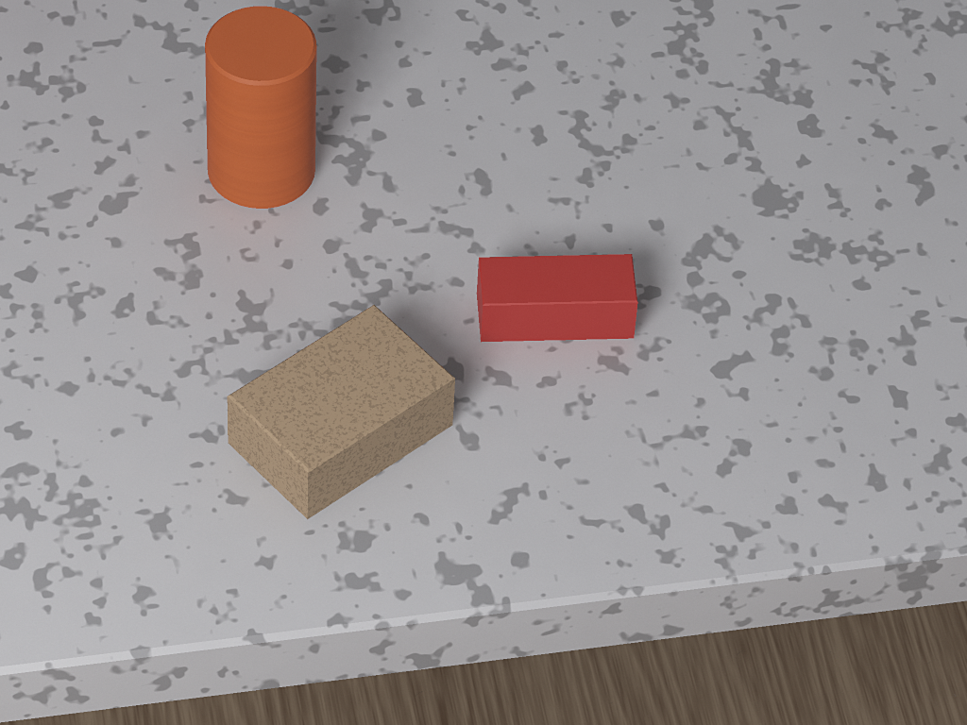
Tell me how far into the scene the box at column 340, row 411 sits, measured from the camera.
Around 1.3 m.

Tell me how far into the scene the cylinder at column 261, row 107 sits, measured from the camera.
Around 1.4 m.

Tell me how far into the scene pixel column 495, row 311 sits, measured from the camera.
Around 1.3 m.

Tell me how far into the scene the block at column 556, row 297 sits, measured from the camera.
Around 1.3 m.

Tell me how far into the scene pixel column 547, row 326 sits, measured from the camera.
Around 1.4 m.

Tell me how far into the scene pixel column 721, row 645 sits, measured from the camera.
Around 2.1 m.

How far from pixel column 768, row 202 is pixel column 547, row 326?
Roughly 0.1 m.

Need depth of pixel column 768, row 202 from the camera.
Depth: 1.4 m.

